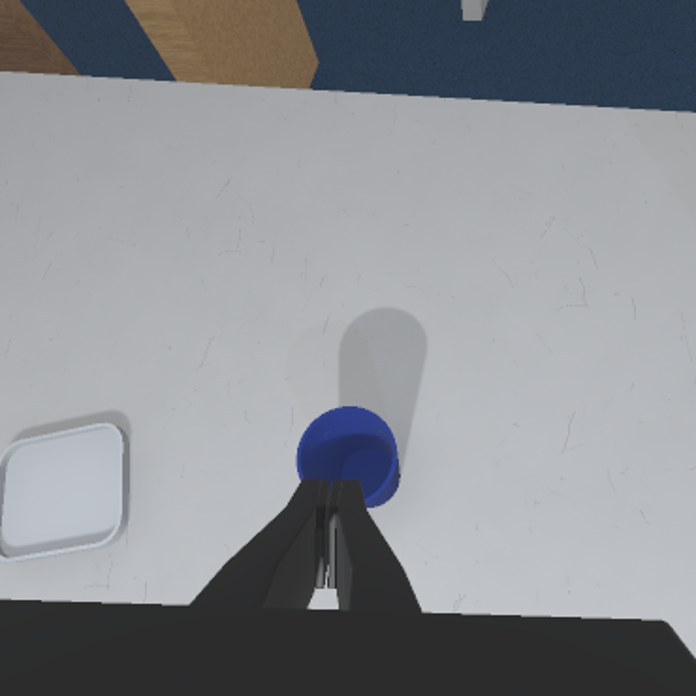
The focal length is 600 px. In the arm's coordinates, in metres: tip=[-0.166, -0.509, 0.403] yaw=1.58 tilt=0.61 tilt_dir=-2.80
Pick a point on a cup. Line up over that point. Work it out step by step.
Cup: at (350, 452)
Going straight down, the gripper lands at: (447, 570)
Offset right in the image ≈ -0.076 m
Offset up in the image ≈ 0.091 m
Image right, in the arm's axes = (cos(yaw), sin(yaw)) = (cos(1.58), sin(1.58)) = (-0.009, 1.000)
Image up, in the arm's axes = (-sin(yaw), cos(yaw)) = (-1.000, -0.009)
Move = offset right * image right + offset up * image up = -0.076 * (-0.009, 1.000) + 0.091 * (-1.000, -0.009) = (-0.090, -0.077) m
Target = tip + move = (-0.166, -0.509) + (-0.090, -0.077) = (-0.256, -0.586) m
Length of the move = sqrt((-0.090)^2 + (-0.077)^2) = 0.118 m
Already lined up (within 0.02 m)? 0.118 >= 0.02, so no
